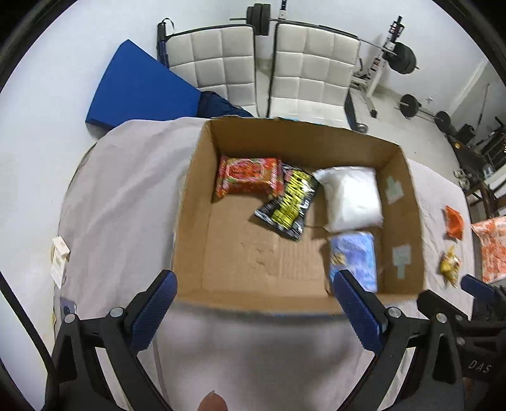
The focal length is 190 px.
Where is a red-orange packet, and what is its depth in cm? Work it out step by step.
Location: (248, 175)
Endpoints: (217, 176), (283, 179)
Size in pixels = sqrt((283 - 217)^2 + (179 - 176)^2) = 66 px
True size: about 10.8 cm
Depth = focal length * true size / size in pixels = 190 * 10.8 / 66 = 31.1 cm
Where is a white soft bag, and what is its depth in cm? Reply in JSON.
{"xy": [349, 196], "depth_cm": 26.9}
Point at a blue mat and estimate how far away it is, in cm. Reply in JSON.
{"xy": [142, 92], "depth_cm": 43.3}
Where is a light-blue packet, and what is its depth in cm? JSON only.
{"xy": [354, 258], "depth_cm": 25.7}
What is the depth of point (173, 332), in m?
0.248
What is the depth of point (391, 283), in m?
0.252
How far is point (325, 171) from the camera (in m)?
0.304
